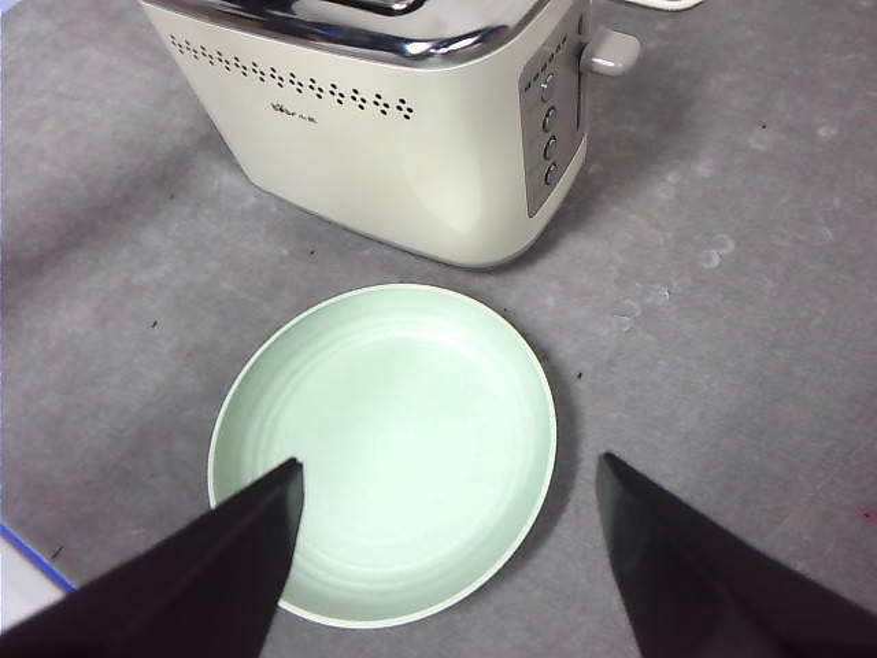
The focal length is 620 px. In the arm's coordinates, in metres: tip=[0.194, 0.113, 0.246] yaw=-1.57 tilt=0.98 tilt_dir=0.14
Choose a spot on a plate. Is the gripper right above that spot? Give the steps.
Plate: pixel (274, 398)
Spot straight below the gripper: (540, 641)
Error right in the image ≈ -0.150 m
Error up in the image ≈ 0.133 m
Image right, in the arm's axes = (cos(yaw), sin(yaw)) = (cos(-1.57), sin(-1.57)) = (0.001, -1.000)
Image up, in the arm's axes = (-sin(yaw), cos(yaw)) = (1.000, 0.001)
Move = error right · image right + error up · image up = -0.150 · (0.001, -1.000) + 0.133 · (1.000, 0.001) = (0.133, 0.150) m
Goal = tip + move = (0.194, 0.113) + (0.133, 0.150) = (0.327, 0.263) m
Distance to move = √(0.133² + 0.150²) = 0.200 m
Lined up (within 0.02 m)? 0.200 ≥ 0.02, so no
